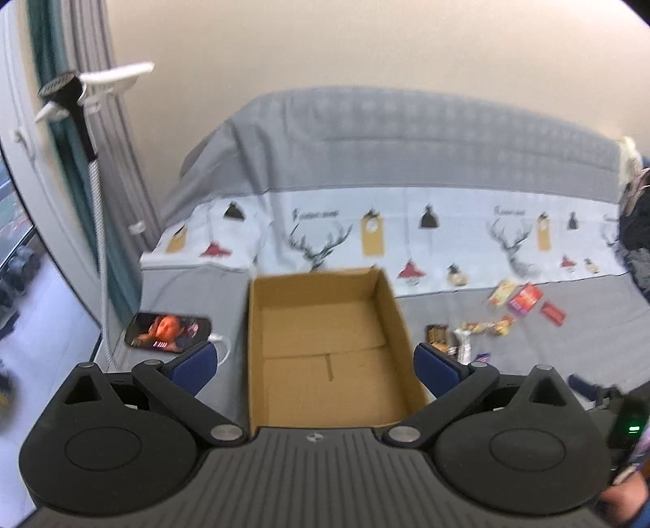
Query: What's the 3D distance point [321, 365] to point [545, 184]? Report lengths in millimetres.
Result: about 909 mm
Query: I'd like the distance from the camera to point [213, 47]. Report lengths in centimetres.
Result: about 71.1 cm
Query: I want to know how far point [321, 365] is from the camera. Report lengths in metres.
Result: about 0.595 m
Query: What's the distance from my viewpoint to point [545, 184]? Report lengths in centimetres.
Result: about 76.5 cm
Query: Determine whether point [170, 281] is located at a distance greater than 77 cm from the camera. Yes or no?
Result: no
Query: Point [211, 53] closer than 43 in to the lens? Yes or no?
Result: yes
